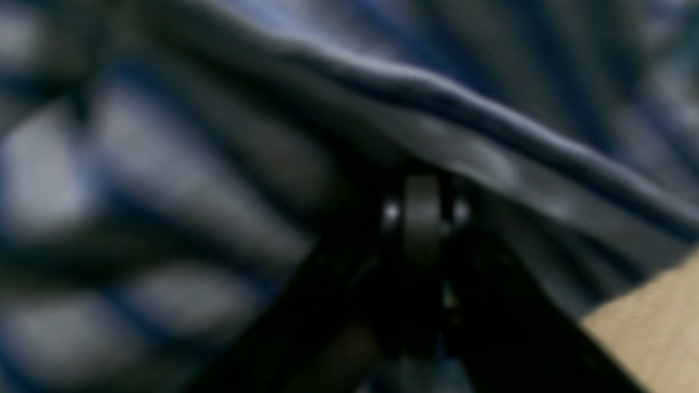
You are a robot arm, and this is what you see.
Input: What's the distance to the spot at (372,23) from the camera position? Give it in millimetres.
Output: 116 millimetres
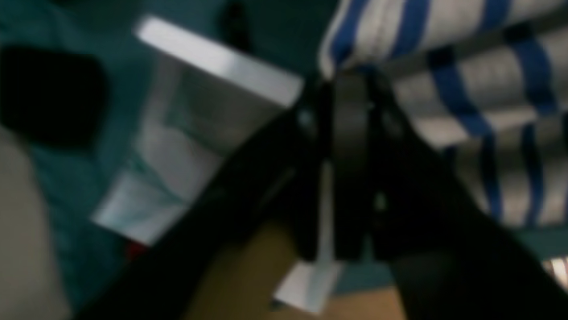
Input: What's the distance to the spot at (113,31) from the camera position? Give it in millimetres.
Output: 219 millimetres
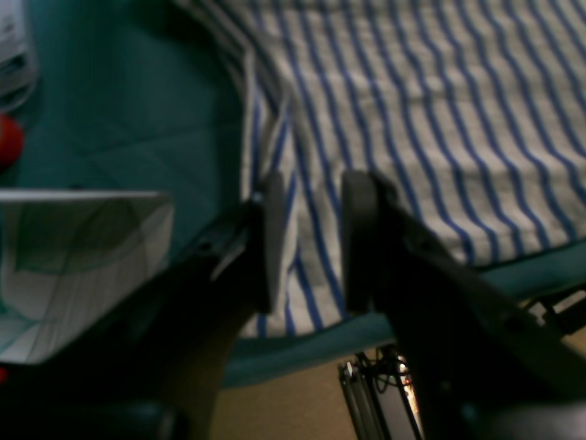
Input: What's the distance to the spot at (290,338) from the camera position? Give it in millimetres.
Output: 221 millimetres
